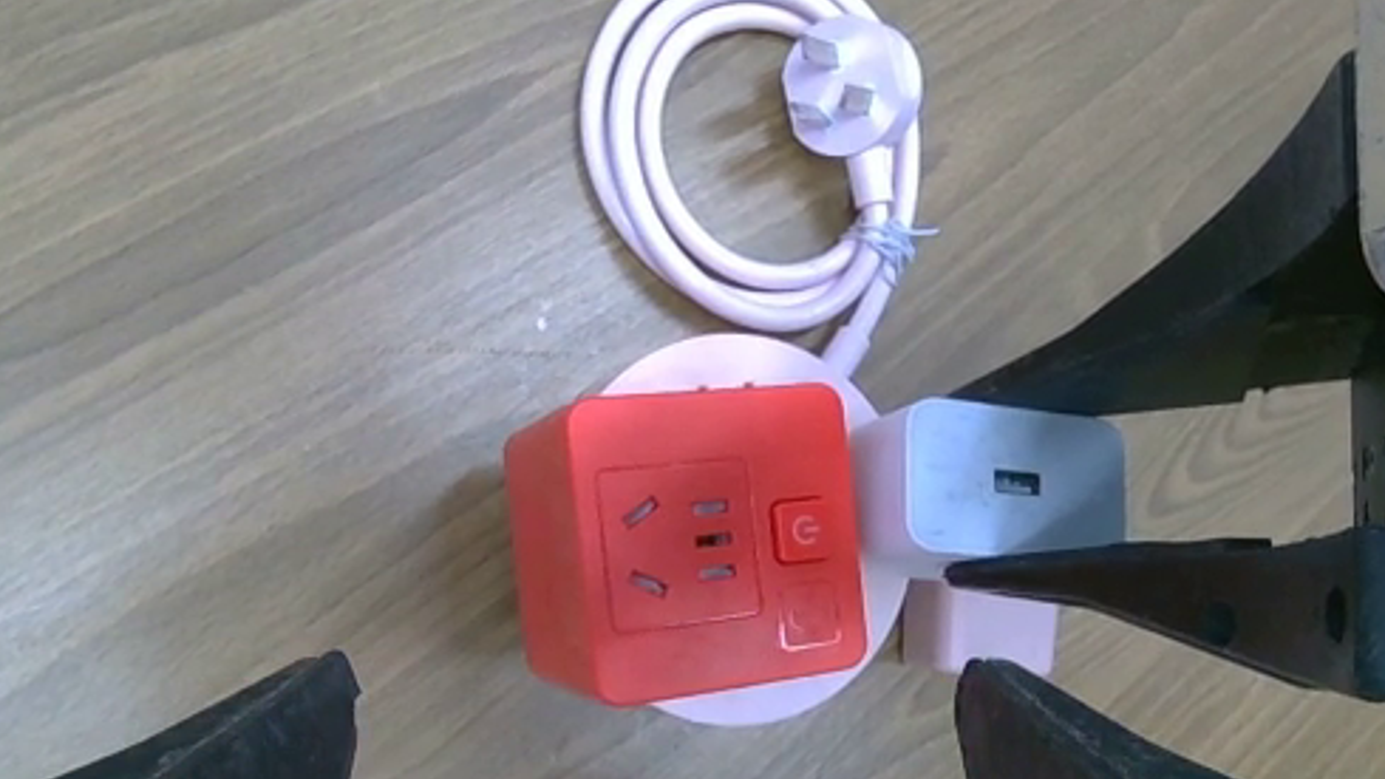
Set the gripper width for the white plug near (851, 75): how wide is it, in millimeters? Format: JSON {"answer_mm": 35}
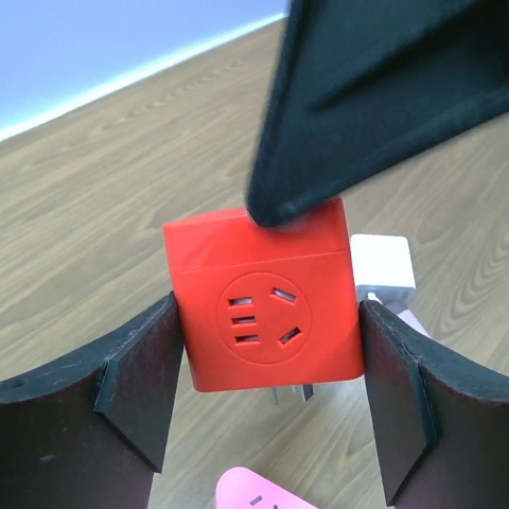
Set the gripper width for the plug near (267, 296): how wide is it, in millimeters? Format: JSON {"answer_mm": 56}
